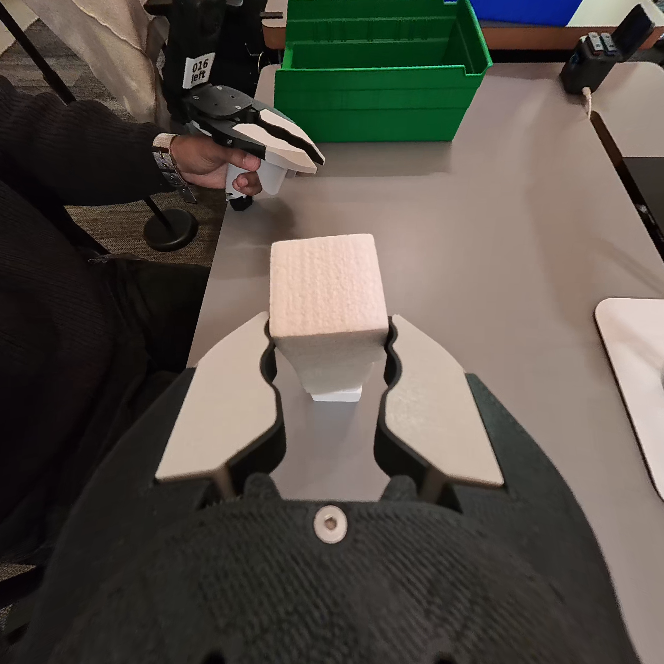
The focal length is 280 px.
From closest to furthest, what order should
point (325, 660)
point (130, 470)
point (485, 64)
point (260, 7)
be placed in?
point (325, 660), point (130, 470), point (485, 64), point (260, 7)

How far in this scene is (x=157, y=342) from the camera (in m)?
0.41

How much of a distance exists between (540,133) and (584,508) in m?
0.54

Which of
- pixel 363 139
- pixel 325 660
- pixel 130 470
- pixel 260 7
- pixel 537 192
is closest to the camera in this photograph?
pixel 325 660

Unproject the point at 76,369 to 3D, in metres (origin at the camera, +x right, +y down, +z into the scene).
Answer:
(-0.287, 0.043, 0.313)

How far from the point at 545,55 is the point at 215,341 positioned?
0.83m

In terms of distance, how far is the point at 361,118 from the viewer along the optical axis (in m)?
0.42

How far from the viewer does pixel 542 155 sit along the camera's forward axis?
1.434 ft

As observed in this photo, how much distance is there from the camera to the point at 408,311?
0.34 metres

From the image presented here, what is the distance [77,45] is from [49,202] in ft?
2.68

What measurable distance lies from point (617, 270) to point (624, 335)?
9.5 centimetres

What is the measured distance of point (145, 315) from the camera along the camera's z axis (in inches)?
16.34

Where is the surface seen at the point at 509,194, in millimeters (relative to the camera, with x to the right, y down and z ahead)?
(259, -201, 406)

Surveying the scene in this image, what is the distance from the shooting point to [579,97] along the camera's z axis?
1.620ft

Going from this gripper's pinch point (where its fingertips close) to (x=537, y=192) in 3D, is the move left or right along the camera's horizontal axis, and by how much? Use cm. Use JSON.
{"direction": "right", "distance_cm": 30.0}

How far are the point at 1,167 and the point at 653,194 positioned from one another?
0.85 meters

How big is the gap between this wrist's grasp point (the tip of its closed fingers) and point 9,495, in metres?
0.38

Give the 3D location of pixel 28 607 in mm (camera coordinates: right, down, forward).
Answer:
(-489, 444, 449)

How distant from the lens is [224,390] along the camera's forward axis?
8.4cm

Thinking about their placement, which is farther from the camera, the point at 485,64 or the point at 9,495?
the point at 485,64

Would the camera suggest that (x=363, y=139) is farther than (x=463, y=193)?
Yes

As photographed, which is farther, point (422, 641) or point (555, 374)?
point (555, 374)

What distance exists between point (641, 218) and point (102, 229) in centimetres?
182.3

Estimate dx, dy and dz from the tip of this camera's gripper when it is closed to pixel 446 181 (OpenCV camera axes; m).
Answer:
(0.174, -0.220, 0.274)

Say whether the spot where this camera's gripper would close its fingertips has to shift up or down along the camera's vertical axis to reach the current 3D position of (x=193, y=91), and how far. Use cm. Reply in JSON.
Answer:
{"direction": "up", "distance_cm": 24.9}

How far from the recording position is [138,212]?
53.76 inches

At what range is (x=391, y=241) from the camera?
0.38 m
